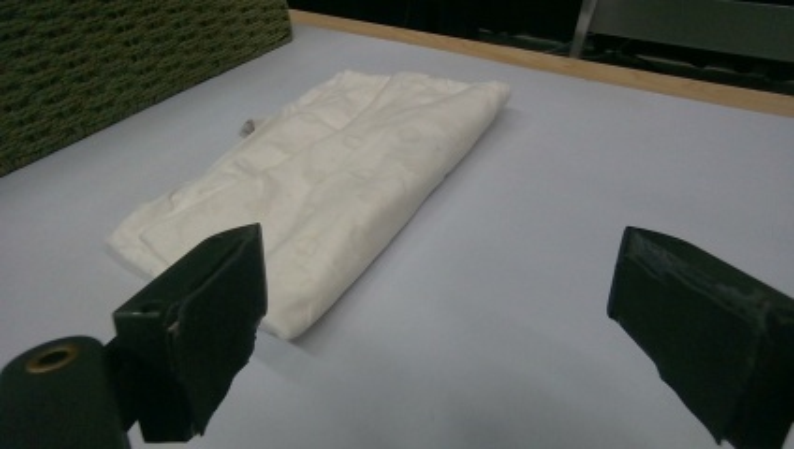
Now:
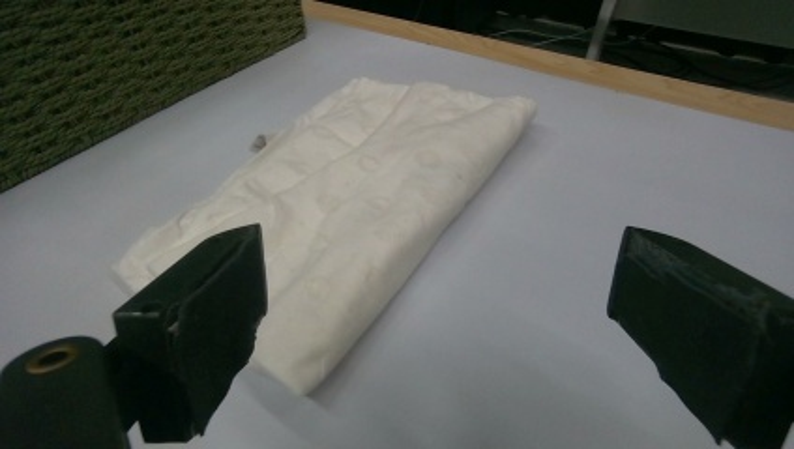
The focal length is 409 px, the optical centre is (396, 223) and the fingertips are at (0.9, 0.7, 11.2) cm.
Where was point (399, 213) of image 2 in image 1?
[382, 180]
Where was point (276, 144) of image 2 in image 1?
[264, 129]
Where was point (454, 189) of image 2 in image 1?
[433, 159]
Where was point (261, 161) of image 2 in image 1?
[250, 144]
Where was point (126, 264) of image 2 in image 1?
[119, 236]
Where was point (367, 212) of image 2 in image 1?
[352, 181]
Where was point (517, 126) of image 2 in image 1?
[493, 106]
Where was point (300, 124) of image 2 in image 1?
[287, 111]
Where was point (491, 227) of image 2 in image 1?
[470, 196]
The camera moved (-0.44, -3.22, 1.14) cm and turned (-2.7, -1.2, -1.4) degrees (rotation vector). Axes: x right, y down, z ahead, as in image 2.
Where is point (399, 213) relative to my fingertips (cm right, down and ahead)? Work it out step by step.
Same point in image 1: (382, 180)
Lens distortion: small
With the camera's turn undone = (382, 180) rotated by (2.7, 1.2, 1.4) degrees = (392, 160)
Parallax in y = 160 - 213 = -53 px
Pixels from centre = 160 - 223 = -63 px
Depth = (focal length * move down - pixels from centre * move ahead) / parallax = (409 * (-3.22) - (-63) * 1.14) / (-53) = (-1316.98 - (-71.82)) / (-53) = -1245.16 / (-53) = 23.5 cm
Right of the camera = (x - centre x) * depth / focal length = (399 - 396) * 23.5 / 409 = 0.2 cm
Down from the camera = (y - centre y) * depth / focal length = (213 - 223) * 23.5 / 409 = -0.6 cm
From the fingertips = (right, down, depth) - fingertips = (0.2, -0.6, 23.5) - (0.9, 0.7, 11.2) = (-0.7, -1.3, 12.3) cm
Is that point where the fingertips would close? no
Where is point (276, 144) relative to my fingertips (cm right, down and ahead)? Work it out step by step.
Same point in image 1: (264, 129)
Lens distortion: small
With the camera's turn undone = (264, 129) rotated by (2.7, 1.2, 1.4) degrees = (274, 106)
Parallax in y = 106 - 144 = -38 px
Pixels from centre = 106 - 223 = -117 px
Depth = (focal length * move down - pixels from centre * move ahead) / parallax = (409 * (-3.22) - (-117) * 1.14) / (-38) = (-1316.98 - (-133.38)) / (-38) = -1183.6 / (-38) = 31.1 cm
Right of the camera = (x - centre x) * depth / focal length = (276 - 396) * 31.1 / 409 = -9.1 cm
Down from the camera = (y - centre y) * depth / focal length = (144 - 223) * 31.1 / 409 = -6.0 cm
From the fingertips = (right, down, depth) - fingertips = (-9.1, -6.0, 31.1) - (0.9, 0.7, 11.2) = (-10.0, -6.7, 19.9) cm
Is that point where the fingertips would close? no
